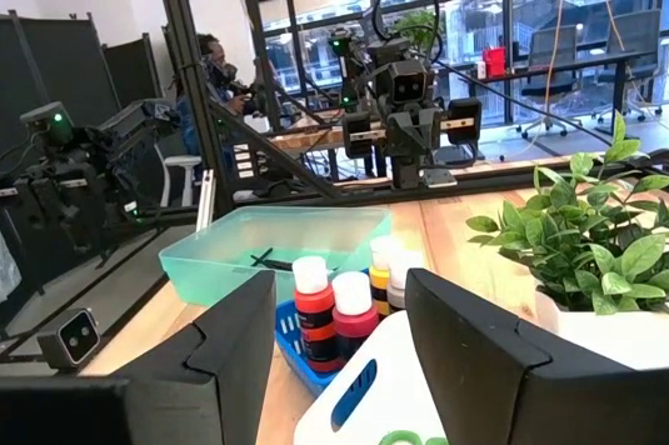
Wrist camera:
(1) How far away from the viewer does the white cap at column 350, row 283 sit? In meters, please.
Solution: The camera is 0.296 m from the white cap at column 350, row 283.
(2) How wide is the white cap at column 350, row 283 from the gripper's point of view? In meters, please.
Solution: 0.026 m
